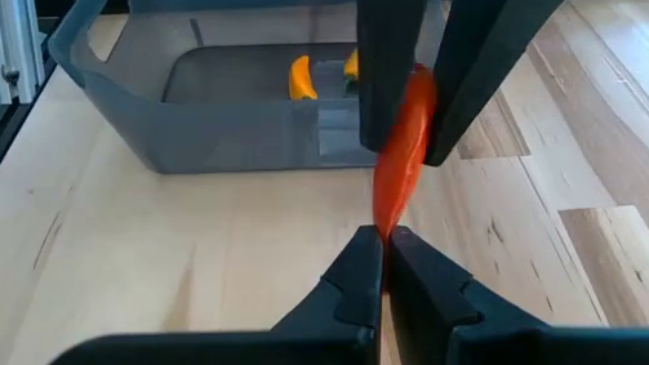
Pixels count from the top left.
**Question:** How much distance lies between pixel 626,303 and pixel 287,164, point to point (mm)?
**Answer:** The estimated distance from pixel 287,164 to pixel 626,303 is 181 millimeters.

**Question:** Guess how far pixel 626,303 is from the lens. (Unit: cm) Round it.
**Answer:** The z-distance from the camera to pixel 626,303 is 19 centimeters.

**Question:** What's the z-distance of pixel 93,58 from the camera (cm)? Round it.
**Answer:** The distance between the lens and pixel 93,58 is 21 centimeters.

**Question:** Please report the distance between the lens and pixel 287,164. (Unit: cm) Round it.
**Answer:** The camera is separated from pixel 287,164 by 24 centimeters.

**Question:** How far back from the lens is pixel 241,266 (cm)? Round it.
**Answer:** The distance between the lens and pixel 241,266 is 21 centimeters.

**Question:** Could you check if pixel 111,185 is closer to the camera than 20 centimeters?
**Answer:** no

